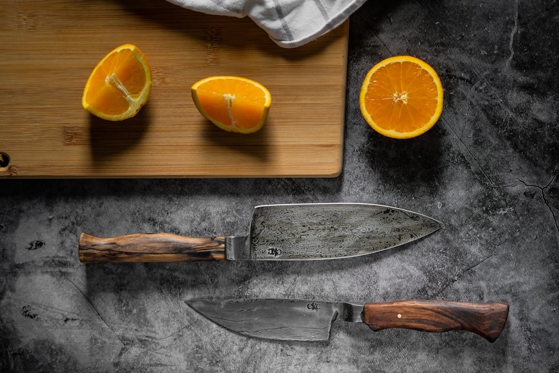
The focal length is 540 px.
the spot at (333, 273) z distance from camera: 0.53 m.
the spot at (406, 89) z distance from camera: 0.47 m.
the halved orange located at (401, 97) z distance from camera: 0.47 m.
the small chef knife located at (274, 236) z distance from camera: 0.50 m.
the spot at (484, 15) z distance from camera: 0.51 m.
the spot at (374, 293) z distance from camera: 0.53 m.
